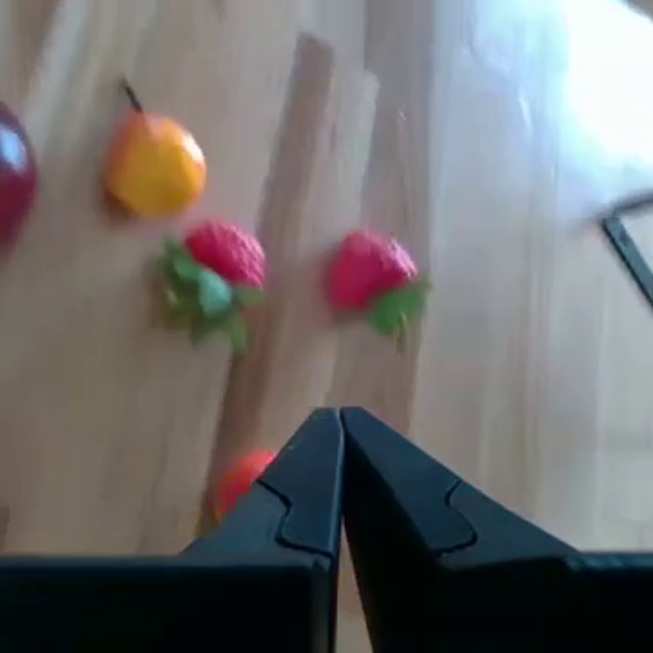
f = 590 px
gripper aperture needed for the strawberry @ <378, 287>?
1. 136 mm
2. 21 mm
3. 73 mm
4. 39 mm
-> 4. 39 mm
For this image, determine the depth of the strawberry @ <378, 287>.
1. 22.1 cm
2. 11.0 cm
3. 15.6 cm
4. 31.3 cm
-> 1. 22.1 cm
